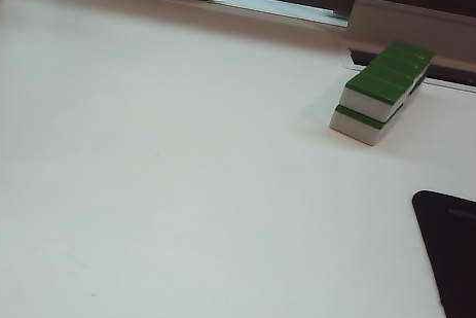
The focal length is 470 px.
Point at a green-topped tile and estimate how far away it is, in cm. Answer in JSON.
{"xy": [366, 83], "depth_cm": 41.1}
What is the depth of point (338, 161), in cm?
38.9
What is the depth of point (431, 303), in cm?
27.8
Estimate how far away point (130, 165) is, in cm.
34.3
